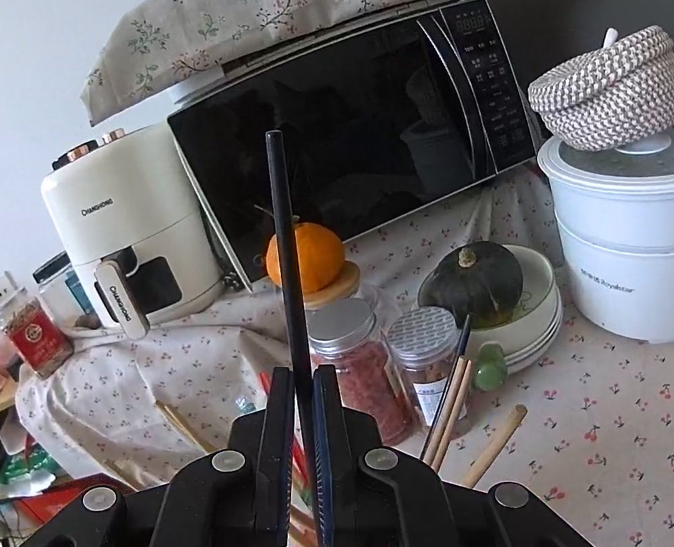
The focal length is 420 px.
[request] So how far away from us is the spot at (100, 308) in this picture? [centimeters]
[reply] 58.0 centimeters
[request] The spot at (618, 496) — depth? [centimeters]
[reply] 23.6 centimeters
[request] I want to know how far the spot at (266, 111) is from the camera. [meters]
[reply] 0.458 meters
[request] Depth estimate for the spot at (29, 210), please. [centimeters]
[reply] 73.0 centimeters
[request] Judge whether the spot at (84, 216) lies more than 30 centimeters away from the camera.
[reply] Yes
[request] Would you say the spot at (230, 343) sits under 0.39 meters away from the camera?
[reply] No
